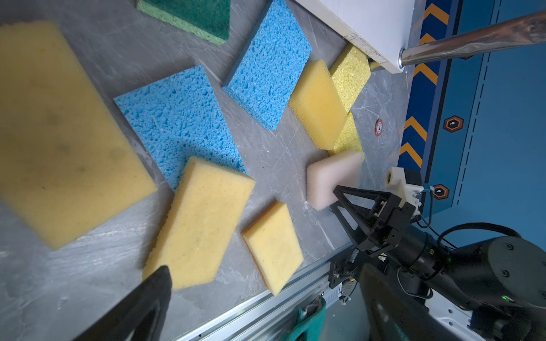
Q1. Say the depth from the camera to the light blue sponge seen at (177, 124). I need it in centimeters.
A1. It's about 16.7 cm away.

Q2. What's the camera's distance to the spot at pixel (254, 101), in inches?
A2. 8.3 in from the camera.

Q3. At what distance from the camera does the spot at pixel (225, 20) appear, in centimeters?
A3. I'd say 17.3 cm.

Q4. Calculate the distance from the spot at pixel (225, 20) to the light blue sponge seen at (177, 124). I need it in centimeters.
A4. It comes to 9.8 cm.

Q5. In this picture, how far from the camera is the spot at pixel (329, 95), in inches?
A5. I'd say 11.0 in.

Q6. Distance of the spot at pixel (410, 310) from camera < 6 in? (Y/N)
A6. Y

